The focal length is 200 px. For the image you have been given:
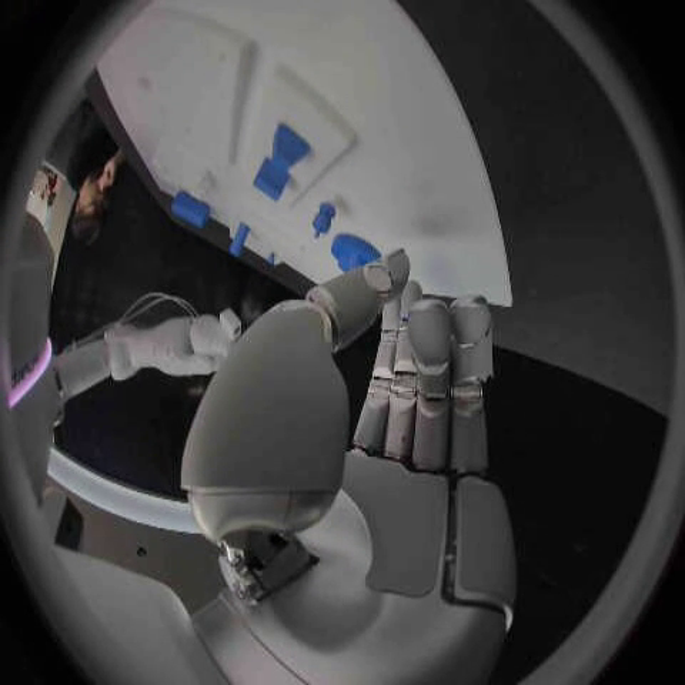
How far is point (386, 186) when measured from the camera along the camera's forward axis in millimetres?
111

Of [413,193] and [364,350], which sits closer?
[413,193]

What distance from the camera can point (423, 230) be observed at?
133mm

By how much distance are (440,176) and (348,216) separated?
0.091 m

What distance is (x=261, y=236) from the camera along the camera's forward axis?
0.274 metres

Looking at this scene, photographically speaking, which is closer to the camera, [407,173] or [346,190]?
[407,173]

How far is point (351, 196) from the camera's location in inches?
5.25

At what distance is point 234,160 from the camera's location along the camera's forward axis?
0.127 m

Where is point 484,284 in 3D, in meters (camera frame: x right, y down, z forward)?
(0.127, -0.044, 0.148)

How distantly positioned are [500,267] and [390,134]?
0.112 m

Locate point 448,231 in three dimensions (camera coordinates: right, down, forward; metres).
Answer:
(0.074, -0.065, 0.120)

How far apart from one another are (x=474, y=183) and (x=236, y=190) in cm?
23.1

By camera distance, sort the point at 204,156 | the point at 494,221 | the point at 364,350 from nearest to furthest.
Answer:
the point at 494,221, the point at 204,156, the point at 364,350

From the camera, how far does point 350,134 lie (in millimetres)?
80

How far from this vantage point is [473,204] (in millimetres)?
89

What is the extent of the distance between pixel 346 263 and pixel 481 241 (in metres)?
0.136

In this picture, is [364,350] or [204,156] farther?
[364,350]

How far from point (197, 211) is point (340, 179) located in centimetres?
27.3

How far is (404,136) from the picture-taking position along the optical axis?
0.073 metres

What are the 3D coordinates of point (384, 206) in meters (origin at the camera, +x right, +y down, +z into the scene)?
(0.029, -0.083, 0.130)

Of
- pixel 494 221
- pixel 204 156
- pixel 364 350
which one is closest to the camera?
pixel 494 221

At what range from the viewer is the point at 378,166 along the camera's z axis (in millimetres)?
98

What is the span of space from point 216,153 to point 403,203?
0.548 ft
